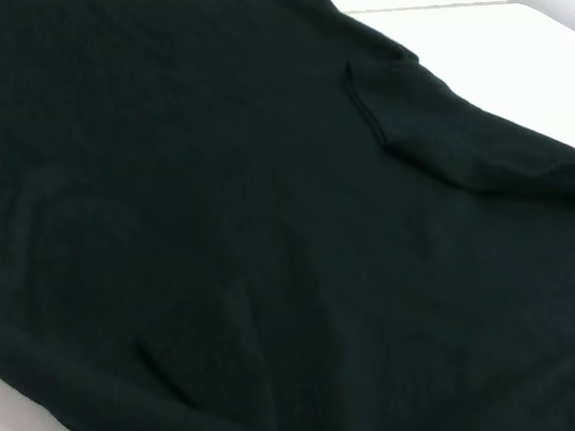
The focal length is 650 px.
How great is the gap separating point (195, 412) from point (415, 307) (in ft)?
0.448

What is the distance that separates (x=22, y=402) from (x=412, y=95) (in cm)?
37.5

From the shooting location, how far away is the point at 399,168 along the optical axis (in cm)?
43.7

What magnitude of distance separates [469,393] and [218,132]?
0.683 feet

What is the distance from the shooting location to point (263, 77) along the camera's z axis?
48.0 cm

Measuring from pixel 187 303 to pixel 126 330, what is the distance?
3.1 centimetres

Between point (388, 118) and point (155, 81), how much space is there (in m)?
0.166

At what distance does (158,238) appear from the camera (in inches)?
12.26

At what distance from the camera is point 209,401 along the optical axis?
24.9 centimetres

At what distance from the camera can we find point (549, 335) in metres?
0.350

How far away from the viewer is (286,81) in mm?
485

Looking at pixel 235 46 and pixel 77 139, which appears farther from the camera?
pixel 235 46

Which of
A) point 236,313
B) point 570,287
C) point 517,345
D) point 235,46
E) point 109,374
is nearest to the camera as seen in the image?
point 109,374

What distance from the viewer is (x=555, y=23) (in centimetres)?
90.8

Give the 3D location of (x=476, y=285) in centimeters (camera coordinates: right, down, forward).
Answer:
(10.3, 3.8, 36.4)

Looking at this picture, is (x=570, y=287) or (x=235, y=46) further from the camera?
(x=235, y=46)

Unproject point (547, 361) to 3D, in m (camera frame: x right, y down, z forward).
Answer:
(0.129, 0.073, 0.333)

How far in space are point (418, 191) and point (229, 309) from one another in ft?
0.598

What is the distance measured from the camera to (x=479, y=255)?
389 millimetres

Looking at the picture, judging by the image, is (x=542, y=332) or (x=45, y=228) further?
(x=542, y=332)

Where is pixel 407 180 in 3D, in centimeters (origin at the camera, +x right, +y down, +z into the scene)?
(7.8, -2.3, 42.8)

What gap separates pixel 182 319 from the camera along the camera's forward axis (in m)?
0.275

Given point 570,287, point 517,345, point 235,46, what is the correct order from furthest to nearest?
point 235,46 > point 570,287 > point 517,345
